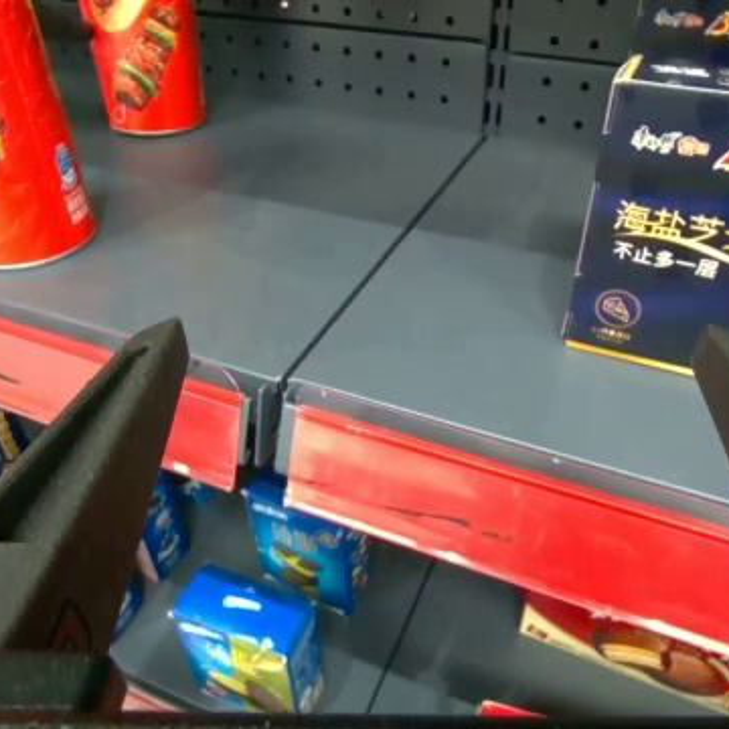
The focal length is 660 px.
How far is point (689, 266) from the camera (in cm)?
23.6
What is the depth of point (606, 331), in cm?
26.6
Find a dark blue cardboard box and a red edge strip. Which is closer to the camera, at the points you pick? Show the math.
Dark blue cardboard box: pixel (246, 624), depth ≈ 51.4 cm
Red edge strip: pixel (610, 553), depth ≈ 22.2 cm
Depths: 22.2 < 51.4
Answer: red edge strip
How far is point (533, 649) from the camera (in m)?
0.613
